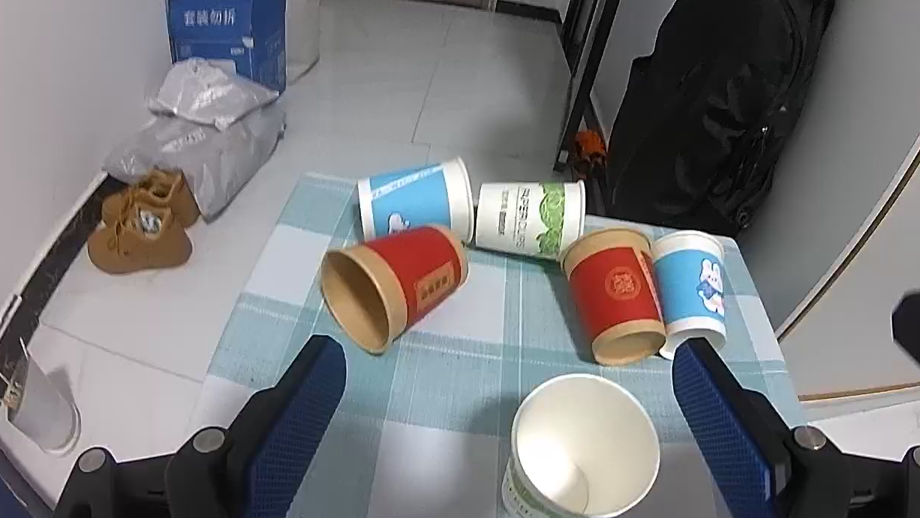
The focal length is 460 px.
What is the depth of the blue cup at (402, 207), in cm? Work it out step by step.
Real size ≈ 8.0 cm
Edge pixels: (360, 212), (472, 199)
Apparent size = √((472 − 360)² + (212 − 199)²) = 113 px
Depth = focal length × real size / apparent size = 460 × 8.0 / 113 = 32.6 cm
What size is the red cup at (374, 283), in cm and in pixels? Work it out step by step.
Real size ≈ 9.4 cm
Edge pixels: (335, 318), (442, 226)
Apparent size = √((442 − 335)² + (318 − 226)²) = 141 px
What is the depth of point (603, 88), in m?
1.284
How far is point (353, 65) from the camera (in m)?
1.474
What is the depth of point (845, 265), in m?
0.403
